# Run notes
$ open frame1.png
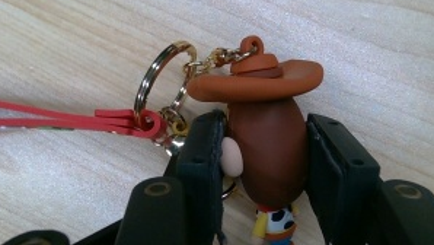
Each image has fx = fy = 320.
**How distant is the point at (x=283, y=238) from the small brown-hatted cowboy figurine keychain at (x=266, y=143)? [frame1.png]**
2.8 cm

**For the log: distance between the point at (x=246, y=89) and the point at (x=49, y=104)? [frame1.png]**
7.4 cm

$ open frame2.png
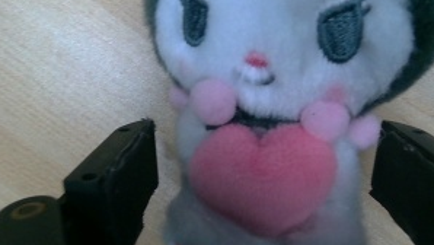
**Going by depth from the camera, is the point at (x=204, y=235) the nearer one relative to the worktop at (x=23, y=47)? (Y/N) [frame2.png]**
Y

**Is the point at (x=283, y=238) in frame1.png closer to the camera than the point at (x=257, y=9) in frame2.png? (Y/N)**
N

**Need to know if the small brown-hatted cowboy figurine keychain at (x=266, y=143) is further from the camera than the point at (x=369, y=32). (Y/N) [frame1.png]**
N

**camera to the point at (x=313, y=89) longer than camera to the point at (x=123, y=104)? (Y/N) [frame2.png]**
N

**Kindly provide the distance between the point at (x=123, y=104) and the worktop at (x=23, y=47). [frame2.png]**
4.1 cm

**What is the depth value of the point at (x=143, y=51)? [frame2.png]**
11.4 cm

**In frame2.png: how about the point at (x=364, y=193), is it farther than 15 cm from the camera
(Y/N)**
N

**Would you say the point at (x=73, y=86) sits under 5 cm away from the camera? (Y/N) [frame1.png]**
N

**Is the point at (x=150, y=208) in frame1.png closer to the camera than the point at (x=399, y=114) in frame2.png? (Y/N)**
Y

